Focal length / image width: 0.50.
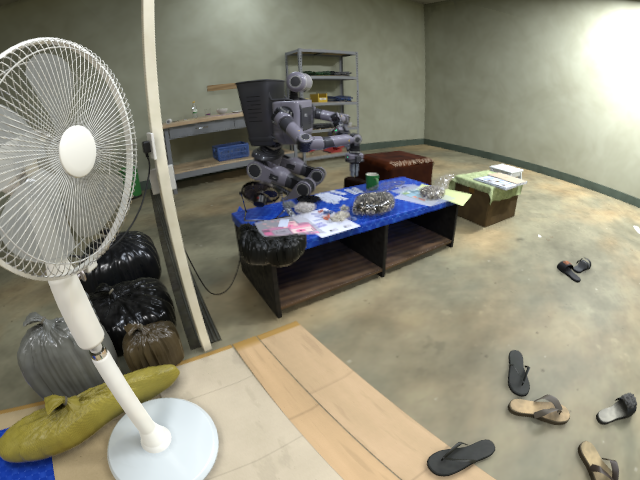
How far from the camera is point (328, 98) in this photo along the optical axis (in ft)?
14.311

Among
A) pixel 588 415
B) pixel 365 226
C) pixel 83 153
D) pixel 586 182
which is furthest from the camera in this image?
pixel 586 182

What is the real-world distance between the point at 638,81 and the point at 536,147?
1.961 meters

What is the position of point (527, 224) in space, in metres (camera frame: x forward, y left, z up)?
(2.304, -1.738, 0.130)

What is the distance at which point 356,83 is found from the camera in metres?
4.229

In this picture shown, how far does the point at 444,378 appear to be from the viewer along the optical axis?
1058 mm

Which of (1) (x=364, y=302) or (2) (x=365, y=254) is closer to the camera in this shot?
(1) (x=364, y=302)

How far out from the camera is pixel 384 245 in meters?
1.626

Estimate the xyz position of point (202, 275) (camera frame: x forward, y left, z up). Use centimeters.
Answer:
(178.6, 68.7, -20.8)

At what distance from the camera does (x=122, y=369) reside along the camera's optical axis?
1097mm

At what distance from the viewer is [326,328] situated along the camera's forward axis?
4.470 feet

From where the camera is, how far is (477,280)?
5.350ft

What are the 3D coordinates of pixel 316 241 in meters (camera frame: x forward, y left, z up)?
(1.374, 0.015, -0.006)

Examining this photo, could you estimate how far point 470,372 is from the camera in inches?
41.97

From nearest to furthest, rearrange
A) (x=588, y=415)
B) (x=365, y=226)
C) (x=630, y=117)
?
1. (x=588, y=415)
2. (x=365, y=226)
3. (x=630, y=117)

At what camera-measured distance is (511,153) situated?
14.349 ft

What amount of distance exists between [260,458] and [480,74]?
569.0 centimetres

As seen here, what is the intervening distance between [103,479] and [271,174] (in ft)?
6.072

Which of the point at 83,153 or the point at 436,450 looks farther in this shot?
the point at 436,450

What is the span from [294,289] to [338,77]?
3555 mm

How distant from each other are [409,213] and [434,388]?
35.71 inches

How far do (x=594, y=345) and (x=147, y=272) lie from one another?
2.298 m

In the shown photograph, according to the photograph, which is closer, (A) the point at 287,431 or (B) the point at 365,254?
(A) the point at 287,431
